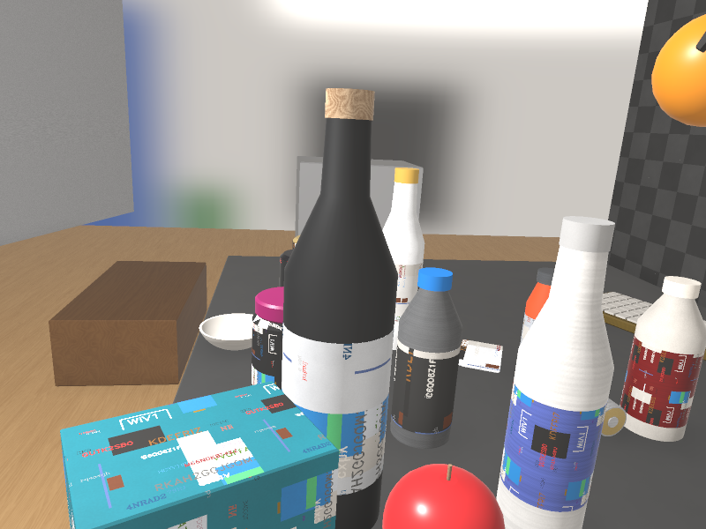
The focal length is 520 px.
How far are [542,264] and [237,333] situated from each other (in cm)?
74.9

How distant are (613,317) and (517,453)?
1.776 ft

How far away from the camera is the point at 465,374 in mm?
624

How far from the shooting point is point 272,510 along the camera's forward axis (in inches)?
7.88

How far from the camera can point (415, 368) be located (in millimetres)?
458

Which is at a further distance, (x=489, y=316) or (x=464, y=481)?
(x=489, y=316)

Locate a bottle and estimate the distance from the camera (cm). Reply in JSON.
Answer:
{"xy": [560, 390], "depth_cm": 32.7}

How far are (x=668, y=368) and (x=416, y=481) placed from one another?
306mm

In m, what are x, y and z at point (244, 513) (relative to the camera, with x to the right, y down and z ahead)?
(-0.040, 0.092, 0.193)

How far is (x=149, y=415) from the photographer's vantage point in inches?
8.92

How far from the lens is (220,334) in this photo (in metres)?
0.68

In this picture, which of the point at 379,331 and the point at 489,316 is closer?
the point at 379,331

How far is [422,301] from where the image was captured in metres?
0.46

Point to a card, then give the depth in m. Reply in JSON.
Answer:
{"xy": [480, 355], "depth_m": 0.676}

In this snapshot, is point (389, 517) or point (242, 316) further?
point (242, 316)

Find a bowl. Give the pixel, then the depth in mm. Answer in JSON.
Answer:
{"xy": [229, 331], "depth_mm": 695}

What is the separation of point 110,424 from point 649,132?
45.74 inches

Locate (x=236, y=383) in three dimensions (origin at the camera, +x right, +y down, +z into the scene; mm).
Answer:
(-128, 130, 573)

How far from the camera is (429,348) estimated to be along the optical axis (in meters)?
0.45

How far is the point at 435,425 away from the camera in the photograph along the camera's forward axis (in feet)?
1.54
